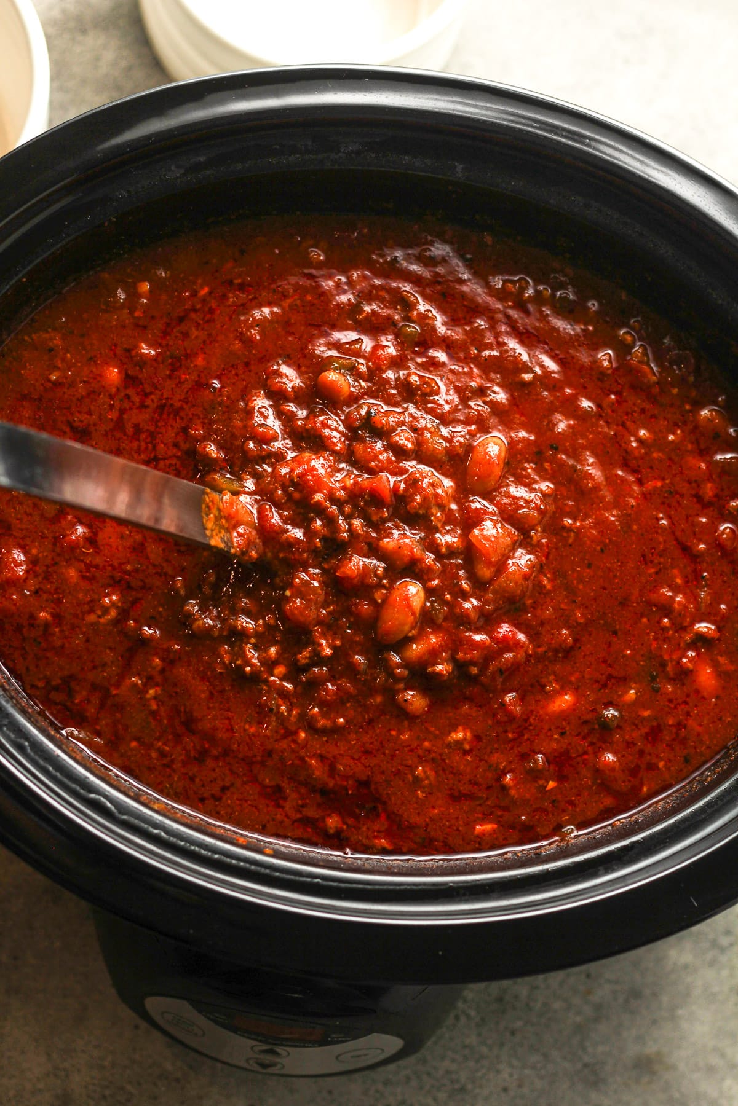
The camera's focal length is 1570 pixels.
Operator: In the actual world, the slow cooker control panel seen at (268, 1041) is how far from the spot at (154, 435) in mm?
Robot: Around 273 mm
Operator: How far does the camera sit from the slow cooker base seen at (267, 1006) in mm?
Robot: Around 659 mm
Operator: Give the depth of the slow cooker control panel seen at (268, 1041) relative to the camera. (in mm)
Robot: Around 697 mm
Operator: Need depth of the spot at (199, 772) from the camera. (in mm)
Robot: Around 649 mm
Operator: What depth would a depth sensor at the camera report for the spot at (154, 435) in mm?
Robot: Around 668 mm
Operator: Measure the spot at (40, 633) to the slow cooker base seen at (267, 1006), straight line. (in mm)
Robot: Around 183 mm
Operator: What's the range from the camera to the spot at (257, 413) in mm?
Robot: Around 665 mm
